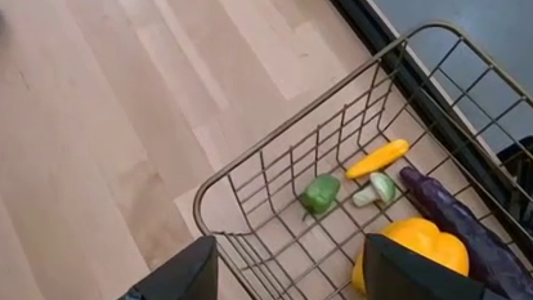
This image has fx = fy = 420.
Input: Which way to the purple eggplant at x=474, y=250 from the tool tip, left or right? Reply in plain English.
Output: To grasp the purple eggplant at x=474, y=250, the jaws have to slide right.
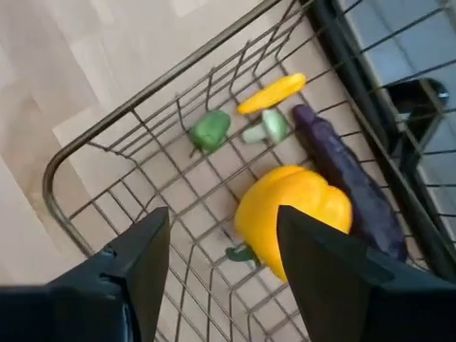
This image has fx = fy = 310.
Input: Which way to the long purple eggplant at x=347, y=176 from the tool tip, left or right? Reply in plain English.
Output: To grasp the long purple eggplant at x=347, y=176, the jaws have to slide right.
